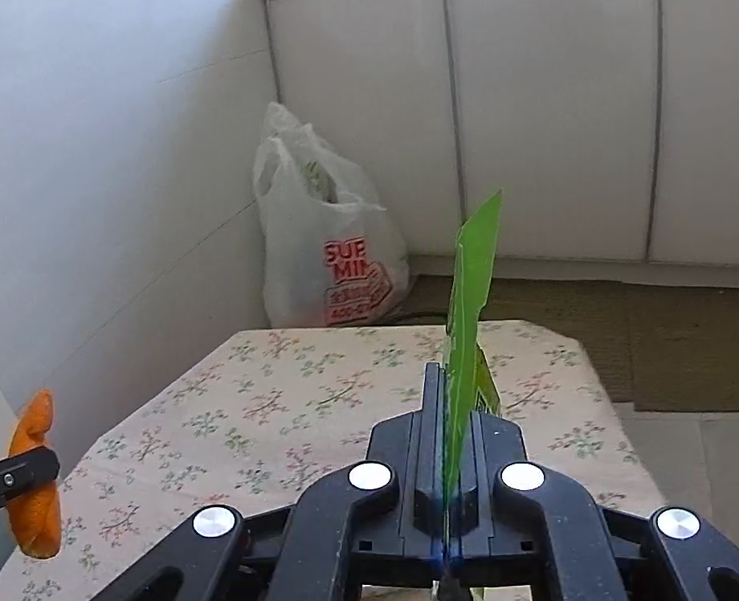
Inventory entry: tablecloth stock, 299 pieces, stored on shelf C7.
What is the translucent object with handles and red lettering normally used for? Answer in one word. Carrying
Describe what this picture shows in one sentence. A black gripper holds a thin green packet edge-on above a table with a floral cloth, with a white plastic bag with red print standing near the wall behind it.
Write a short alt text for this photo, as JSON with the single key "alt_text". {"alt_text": "Black gripper holding a thin green packet over a flower-patterned tablecloth, with a plastic bag by the wall"}
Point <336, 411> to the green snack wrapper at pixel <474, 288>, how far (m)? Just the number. 0.452
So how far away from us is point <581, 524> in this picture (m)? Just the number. 0.066
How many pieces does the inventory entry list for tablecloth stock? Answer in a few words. 299 pieces
